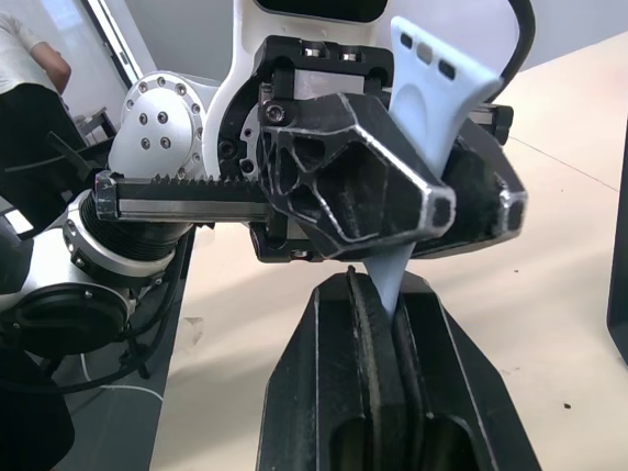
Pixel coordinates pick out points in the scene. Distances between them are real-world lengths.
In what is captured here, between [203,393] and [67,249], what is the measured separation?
13.6 cm

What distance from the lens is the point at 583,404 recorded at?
213mm

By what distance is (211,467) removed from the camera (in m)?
0.26

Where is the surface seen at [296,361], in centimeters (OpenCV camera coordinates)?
(-0.3, 1.9, 6.6)

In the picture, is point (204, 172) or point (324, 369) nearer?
point (324, 369)

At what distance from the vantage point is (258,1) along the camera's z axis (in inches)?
5.09

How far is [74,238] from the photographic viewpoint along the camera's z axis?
0.24 meters

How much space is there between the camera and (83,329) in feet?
0.85

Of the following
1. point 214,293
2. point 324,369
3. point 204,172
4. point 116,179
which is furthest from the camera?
point 214,293

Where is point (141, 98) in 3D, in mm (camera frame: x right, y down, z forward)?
(-83, -66, 208)

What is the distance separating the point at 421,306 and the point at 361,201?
0.02 m

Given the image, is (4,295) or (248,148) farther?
(4,295)

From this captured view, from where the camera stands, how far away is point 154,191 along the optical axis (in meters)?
0.12

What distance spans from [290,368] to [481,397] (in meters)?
0.03

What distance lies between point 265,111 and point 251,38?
0.04 metres

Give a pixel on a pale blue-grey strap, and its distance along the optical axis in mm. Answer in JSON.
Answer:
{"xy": [436, 85], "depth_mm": 60}

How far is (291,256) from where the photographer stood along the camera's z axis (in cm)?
12.5

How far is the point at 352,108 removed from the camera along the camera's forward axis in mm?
70
